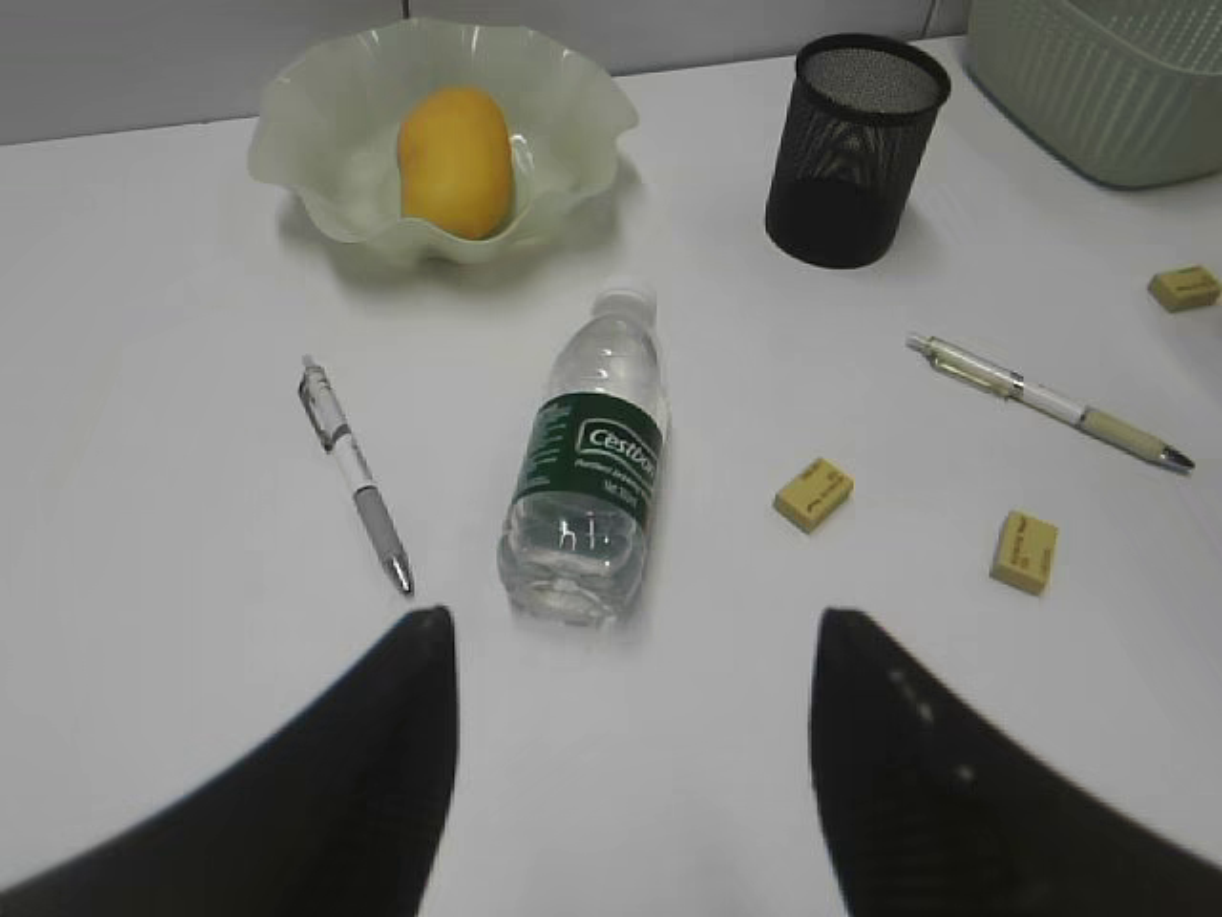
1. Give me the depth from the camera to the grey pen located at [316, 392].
The distance from the camera to the grey pen located at [316, 392] comes out to 460 mm.
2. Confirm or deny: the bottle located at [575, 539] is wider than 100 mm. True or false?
False.
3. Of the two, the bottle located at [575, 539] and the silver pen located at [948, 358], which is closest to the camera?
Of the silver pen located at [948, 358] and the bottle located at [575, 539], the one nearer the lens is the bottle.
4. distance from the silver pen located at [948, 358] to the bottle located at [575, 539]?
The segment joining the silver pen located at [948, 358] and the bottle located at [575, 539] has a length of 239 mm.
